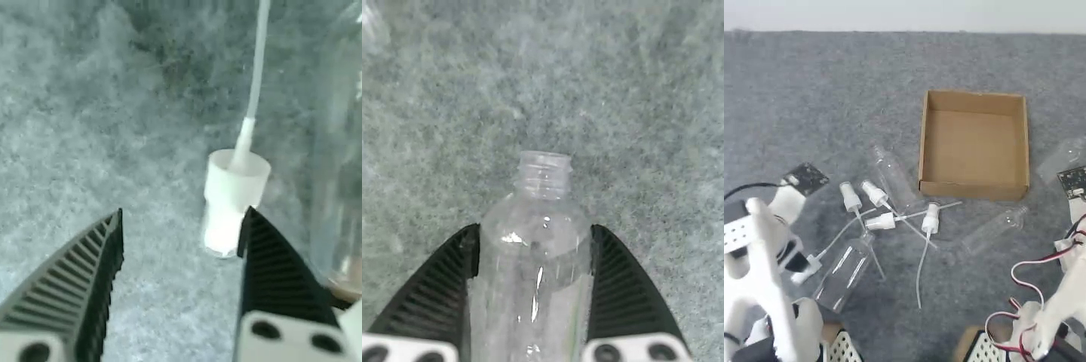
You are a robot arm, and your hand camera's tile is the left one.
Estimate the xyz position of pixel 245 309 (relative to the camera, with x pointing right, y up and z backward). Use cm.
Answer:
(1.6, -3.2, -8.5)

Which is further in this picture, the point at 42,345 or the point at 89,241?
the point at 89,241

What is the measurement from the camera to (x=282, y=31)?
14.4 cm

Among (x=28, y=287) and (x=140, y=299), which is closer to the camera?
(x=28, y=287)

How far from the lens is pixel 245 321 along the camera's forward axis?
78 millimetres

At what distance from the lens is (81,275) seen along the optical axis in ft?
0.307

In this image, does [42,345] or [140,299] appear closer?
[42,345]

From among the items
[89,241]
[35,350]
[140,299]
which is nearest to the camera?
[35,350]

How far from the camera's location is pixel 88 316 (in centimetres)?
8.4

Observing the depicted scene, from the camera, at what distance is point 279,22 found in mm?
143

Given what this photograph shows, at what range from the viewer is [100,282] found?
3.85 inches

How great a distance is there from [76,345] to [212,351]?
6.41 inches

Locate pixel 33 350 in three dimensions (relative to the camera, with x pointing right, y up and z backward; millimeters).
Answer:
(-31, -36, -70)

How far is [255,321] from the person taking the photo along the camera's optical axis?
0.078 m

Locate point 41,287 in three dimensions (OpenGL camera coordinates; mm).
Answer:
(-37, -28, -89)

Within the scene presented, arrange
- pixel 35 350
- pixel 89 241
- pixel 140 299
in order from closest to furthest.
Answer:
pixel 35 350 → pixel 89 241 → pixel 140 299

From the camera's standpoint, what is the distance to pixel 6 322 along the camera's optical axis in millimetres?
78

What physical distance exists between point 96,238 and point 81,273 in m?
0.018

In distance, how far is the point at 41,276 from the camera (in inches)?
3.63

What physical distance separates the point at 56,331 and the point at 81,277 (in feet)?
0.060

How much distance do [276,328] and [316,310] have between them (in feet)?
0.049

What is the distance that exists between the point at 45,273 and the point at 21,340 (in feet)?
0.082

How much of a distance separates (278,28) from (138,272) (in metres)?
0.138
